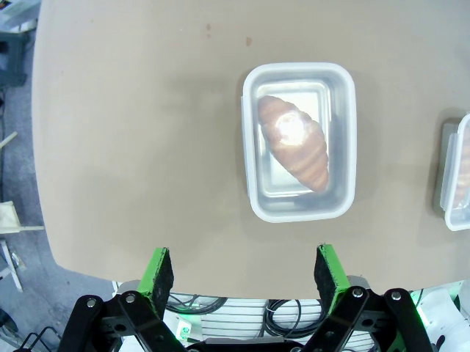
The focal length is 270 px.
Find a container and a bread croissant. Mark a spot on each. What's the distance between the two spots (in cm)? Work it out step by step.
Container: pixel (319, 88), depth ~ 33.5 cm
Bread croissant: pixel (294, 137), depth ~ 31.0 cm
Difference in the image plane ~ 8.5 cm
Depth difference = 33.5 - 31.0 = 2.5 cm
Distance = sqrt(difference in the image plane**2 + depth difference**2) = sqrt(8.5**2 + 2.5**2) = 8.9 cm
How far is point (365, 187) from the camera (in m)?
0.371
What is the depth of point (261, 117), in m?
0.327
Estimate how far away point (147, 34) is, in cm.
32.5
